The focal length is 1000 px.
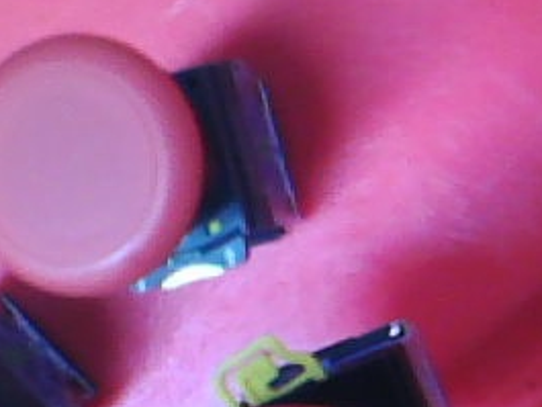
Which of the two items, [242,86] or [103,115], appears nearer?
[103,115]

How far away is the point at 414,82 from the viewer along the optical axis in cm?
21.4

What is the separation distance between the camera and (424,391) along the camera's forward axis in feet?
0.464

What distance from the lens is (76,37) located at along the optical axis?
0.151 meters

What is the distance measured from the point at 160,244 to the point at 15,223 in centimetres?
2.3

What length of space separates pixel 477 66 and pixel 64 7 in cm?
9.4

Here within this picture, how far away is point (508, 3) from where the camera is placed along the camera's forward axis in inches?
8.26

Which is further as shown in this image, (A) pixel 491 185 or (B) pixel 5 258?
(A) pixel 491 185

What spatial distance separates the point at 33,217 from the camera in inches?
5.95

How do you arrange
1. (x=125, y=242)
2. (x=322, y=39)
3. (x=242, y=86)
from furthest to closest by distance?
(x=322, y=39)
(x=242, y=86)
(x=125, y=242)

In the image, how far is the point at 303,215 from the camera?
220 millimetres

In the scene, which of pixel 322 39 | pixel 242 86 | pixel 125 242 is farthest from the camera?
pixel 322 39

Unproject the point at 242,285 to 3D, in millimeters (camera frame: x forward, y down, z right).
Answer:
(223, 18, -6)

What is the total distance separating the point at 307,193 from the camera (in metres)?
0.220

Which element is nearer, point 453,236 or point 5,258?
point 5,258

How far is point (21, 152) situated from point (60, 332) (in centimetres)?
9.1

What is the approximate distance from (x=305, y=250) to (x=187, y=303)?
30 millimetres

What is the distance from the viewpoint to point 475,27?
211mm

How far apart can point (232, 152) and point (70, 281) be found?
4.6 centimetres

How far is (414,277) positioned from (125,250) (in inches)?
3.33

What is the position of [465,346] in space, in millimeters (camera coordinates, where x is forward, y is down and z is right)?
(211, 30, 41)

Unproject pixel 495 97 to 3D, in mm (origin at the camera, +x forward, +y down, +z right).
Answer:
(210, -22, 47)

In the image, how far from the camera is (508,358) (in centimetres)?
21.0
